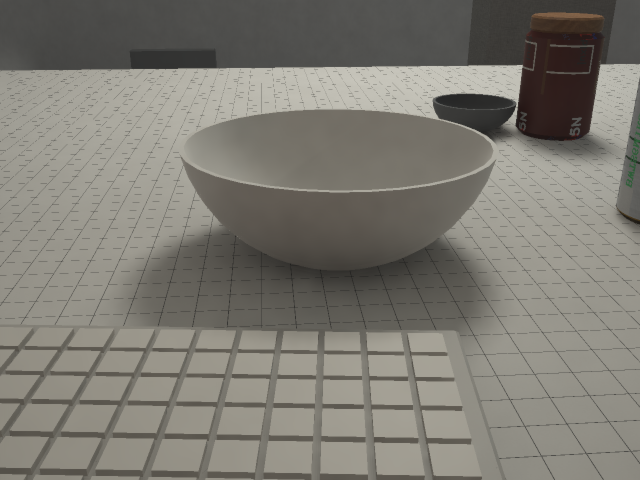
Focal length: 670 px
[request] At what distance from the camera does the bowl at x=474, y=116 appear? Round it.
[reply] 70 cm
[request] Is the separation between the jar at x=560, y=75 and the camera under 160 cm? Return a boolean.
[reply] True
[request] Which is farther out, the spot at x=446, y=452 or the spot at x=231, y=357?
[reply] The spot at x=231, y=357
